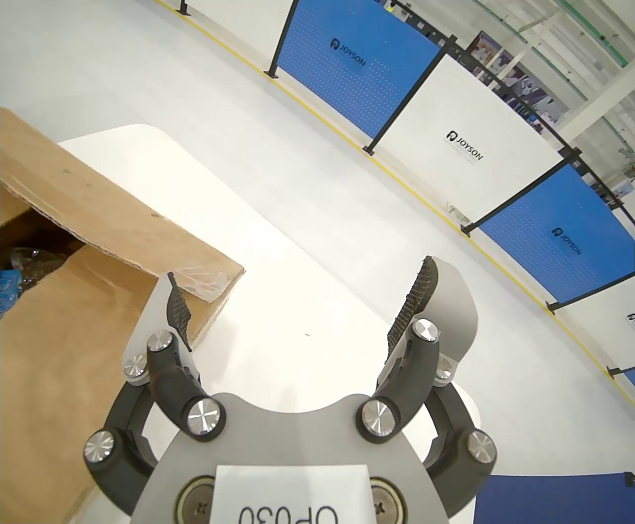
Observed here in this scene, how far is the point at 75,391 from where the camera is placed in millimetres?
258

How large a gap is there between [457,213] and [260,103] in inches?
92.68

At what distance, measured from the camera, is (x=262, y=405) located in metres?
0.340

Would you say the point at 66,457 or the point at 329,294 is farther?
the point at 329,294

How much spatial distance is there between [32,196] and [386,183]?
2450 mm

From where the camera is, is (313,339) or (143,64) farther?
(143,64)

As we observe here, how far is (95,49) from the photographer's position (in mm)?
1537

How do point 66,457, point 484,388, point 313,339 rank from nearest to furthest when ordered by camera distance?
point 66,457, point 313,339, point 484,388

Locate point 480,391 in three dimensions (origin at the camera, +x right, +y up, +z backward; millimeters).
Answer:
(1154, -823, -1407)

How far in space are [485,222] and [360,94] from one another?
185.5cm

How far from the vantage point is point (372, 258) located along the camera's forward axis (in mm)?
1615

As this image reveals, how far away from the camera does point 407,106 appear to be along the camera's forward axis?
2125 millimetres

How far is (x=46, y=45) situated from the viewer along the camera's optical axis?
1.365 meters

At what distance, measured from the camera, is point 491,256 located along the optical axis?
2.493 meters

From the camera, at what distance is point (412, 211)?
2222mm

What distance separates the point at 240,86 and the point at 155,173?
2138mm

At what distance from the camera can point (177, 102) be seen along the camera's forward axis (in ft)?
5.276

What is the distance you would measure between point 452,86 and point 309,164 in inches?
57.51

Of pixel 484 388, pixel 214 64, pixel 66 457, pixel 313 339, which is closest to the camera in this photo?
pixel 66 457

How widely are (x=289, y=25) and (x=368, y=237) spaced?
2258 millimetres

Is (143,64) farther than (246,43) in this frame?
No

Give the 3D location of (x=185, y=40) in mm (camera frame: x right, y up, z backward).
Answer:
(-1055, 2079, -2130)

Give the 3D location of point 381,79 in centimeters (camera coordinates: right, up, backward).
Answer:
(77.4, 167.8, -209.7)
